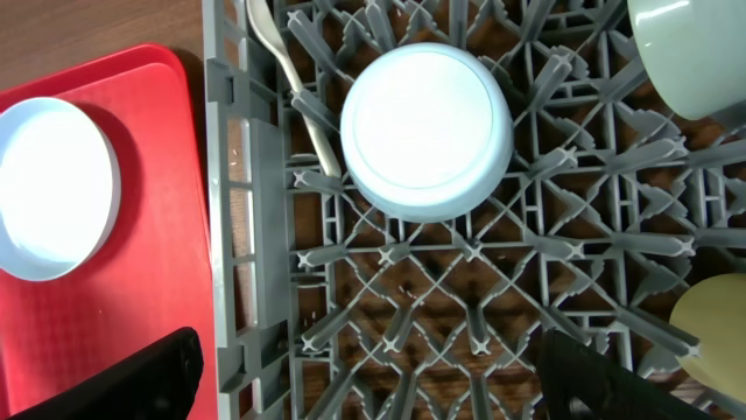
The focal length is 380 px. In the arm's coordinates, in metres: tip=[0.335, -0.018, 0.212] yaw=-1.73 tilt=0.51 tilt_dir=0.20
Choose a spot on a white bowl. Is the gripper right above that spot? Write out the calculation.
White bowl: at (61, 182)
Going straight down, the gripper lands at: (420, 266)
Error right in the image ~ -0.372 m
Error up in the image ~ 0.073 m
Image right, in the arm's axes = (cos(yaw), sin(yaw)) = (cos(-1.73), sin(-1.73)) = (-0.159, -0.987)
Image up, in the arm's axes = (-sin(yaw), cos(yaw)) = (0.987, -0.159)
Move = error right * image right + error up * image up = -0.372 * (-0.159, -0.987) + 0.073 * (0.987, -0.159) = (0.131, 0.356) m
Goal = tip + move = (0.335, -0.018) + (0.131, 0.356) = (0.466, 0.338) m
Distance to move = sqrt(0.131**2 + 0.356**2) = 0.379 m
Lined up (within 0.02 m)? 0.379 >= 0.02, so no
